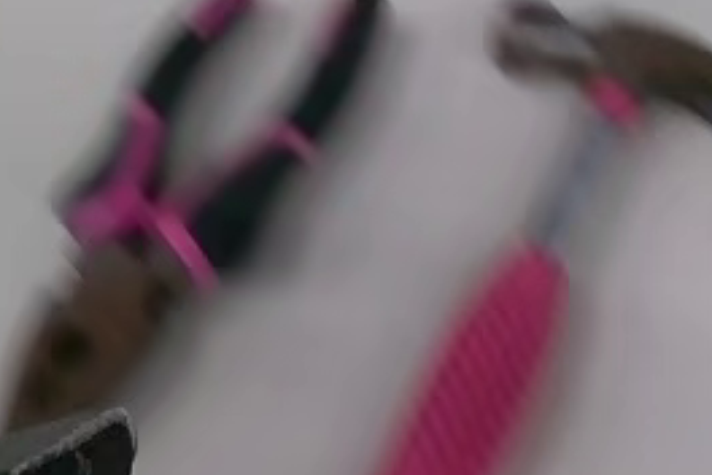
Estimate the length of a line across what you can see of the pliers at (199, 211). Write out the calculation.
True size ≈ 4.0 cm
Edge pixels: (105, 151), (255, 247)
Size in pixels = √((255 − 105)² + (247 − 151)²) = 178 px
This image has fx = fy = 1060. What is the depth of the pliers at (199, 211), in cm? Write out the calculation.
Distance from the camera = focal length × true size / size in pixels = 1060 × 4.0 / 178 = 23.8 cm
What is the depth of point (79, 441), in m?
0.09
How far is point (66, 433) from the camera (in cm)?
9.2
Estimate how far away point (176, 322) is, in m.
0.22
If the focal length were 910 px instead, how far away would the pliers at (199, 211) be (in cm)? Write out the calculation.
Distance from the camera = focal length × true size / size in pixels = 910 × 4.0 / 178 = 20.4 cm
